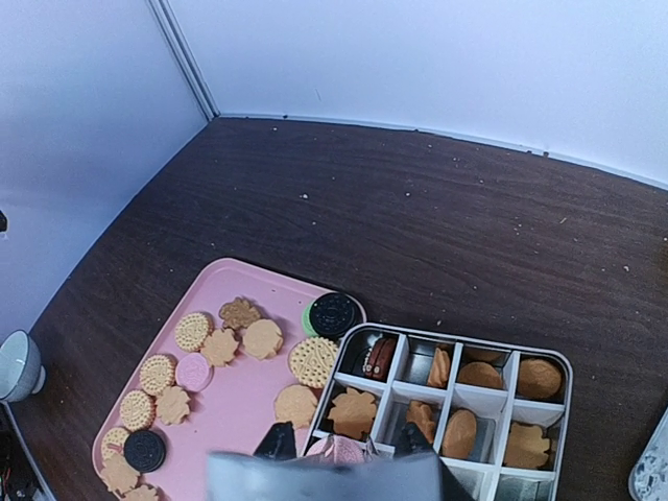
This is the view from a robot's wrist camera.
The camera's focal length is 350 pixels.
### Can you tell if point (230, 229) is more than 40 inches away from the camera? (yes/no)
no

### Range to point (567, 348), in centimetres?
~27.1 centimetres

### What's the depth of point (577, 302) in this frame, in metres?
~0.294 metres

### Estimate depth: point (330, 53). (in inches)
~20.1 inches

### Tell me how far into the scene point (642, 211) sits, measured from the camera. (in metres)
~0.334 metres

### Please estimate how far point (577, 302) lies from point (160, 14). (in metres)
~0.842 metres

